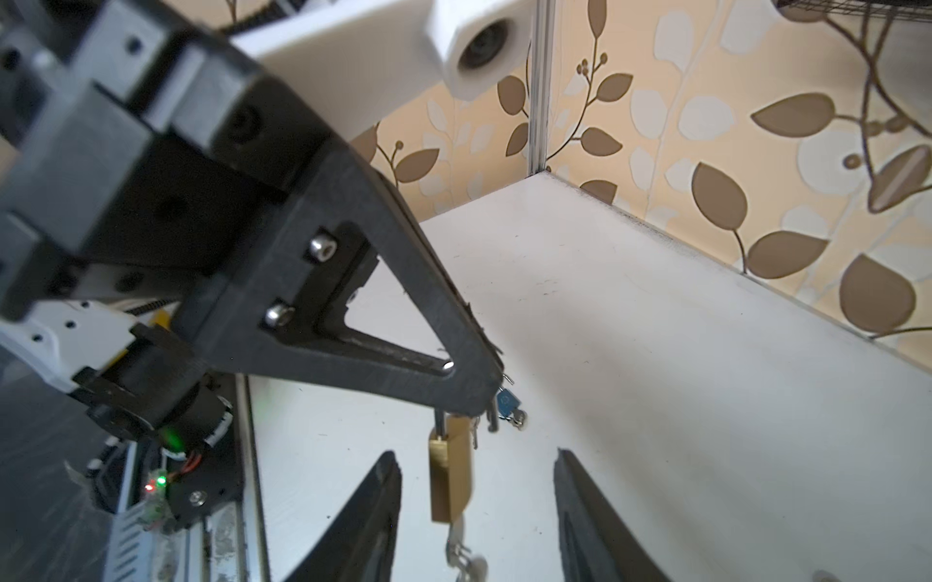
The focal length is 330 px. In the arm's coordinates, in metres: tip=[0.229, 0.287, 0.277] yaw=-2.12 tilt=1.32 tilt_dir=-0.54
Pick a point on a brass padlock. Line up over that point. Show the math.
Brass padlock: at (448, 449)
Where the gripper would land: (477, 493)
Offset right in the picture ~ -0.009 m
Offset up in the picture ~ 0.006 m
Picture right, in the arm's axes = (cos(yaw), sin(yaw)) = (cos(-2.12), sin(-2.12)) = (-0.522, -0.853)
Picture up, in the arm's axes = (-sin(yaw), cos(yaw)) = (0.853, -0.522)
Move = offset right * picture right + offset up * picture up = -0.009 * (-0.522, -0.853) + 0.006 * (0.853, -0.522) = (0.010, 0.005) m
Goal = tip + move = (0.229, 0.287) + (0.010, 0.005) = (0.239, 0.292) m
Length of the move = sqrt(0.010**2 + 0.005**2) = 0.011 m
Already lined up (within 0.02 m)? 0.011 < 0.02, so yes
